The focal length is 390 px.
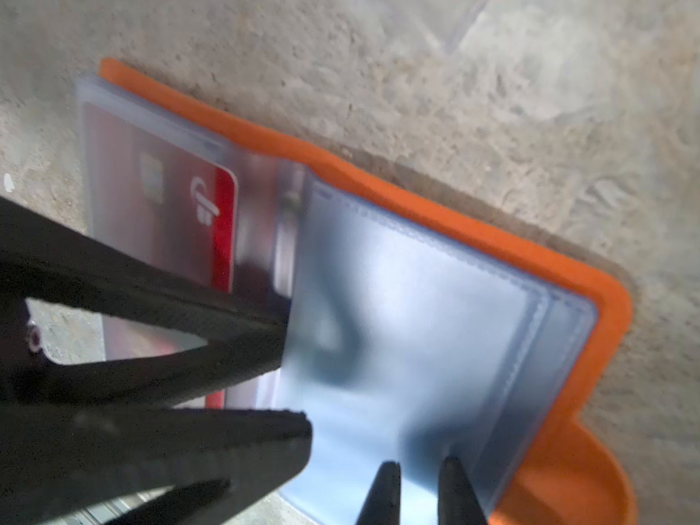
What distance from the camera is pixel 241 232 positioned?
0.353 feet

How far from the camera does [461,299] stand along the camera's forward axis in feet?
0.265

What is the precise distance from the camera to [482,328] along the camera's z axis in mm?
80

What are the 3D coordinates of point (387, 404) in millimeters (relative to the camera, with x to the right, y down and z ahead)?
(10, 34, 100)

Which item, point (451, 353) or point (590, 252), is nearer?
point (590, 252)

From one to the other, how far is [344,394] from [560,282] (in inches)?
2.46

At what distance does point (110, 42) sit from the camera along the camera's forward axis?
0.400ft

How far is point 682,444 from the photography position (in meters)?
0.065

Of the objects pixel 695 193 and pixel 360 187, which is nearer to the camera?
pixel 695 193

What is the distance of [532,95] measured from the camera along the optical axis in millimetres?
64

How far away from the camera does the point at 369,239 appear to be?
0.089 metres

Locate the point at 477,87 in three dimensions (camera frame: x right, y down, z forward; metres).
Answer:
(0.024, -0.030, 0.069)

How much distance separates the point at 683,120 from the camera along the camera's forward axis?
5.2 centimetres

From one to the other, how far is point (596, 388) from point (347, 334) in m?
0.057

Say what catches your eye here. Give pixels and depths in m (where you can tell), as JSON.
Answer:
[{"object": "orange card holder", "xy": [478, 239], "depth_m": 0.076}, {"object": "bluish clear sleeve", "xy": [419, 318]}, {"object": "red credit card", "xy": [177, 209], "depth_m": 0.120}]

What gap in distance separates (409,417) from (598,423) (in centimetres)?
4.3

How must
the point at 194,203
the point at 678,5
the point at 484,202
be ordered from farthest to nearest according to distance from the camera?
the point at 194,203
the point at 484,202
the point at 678,5
